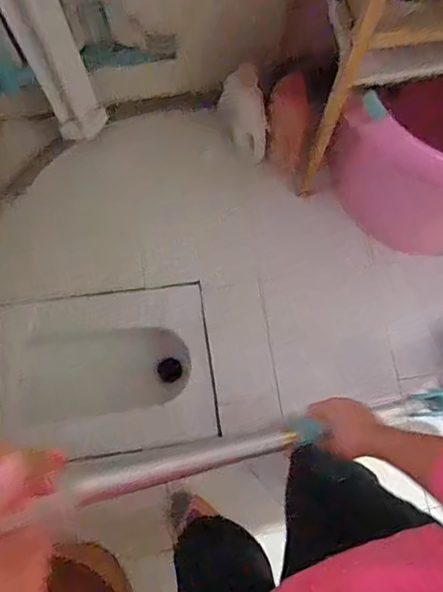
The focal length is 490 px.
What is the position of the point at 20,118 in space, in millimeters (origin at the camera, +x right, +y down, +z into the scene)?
(-494, -437, 1187)

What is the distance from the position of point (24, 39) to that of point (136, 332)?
784 mm

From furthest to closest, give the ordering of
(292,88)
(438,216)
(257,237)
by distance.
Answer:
(257,237) → (438,216) → (292,88)

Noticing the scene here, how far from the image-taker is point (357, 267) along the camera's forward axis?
139.0 centimetres

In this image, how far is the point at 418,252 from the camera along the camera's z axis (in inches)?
54.67

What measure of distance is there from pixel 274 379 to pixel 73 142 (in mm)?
795

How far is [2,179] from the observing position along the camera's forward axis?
48.09 inches

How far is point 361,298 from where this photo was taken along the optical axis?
1.407 meters

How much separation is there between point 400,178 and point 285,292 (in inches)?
18.47

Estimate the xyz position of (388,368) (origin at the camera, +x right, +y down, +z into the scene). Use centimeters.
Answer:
(45.9, 19.9, 137.3)

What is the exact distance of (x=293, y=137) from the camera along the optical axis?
49.58 inches

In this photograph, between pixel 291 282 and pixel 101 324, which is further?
pixel 291 282

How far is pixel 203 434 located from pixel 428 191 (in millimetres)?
850

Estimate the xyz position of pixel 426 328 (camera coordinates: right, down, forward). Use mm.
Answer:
(522, 81, 1267)

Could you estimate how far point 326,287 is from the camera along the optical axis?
4.831 feet

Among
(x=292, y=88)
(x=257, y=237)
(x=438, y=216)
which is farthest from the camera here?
(x=257, y=237)

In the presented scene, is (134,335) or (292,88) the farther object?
(134,335)

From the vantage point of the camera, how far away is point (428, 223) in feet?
4.374

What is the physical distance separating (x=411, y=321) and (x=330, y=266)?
0.277m

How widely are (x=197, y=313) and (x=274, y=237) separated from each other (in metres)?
0.375

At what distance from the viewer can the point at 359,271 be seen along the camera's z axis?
4.567ft

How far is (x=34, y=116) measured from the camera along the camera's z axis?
119.9 centimetres
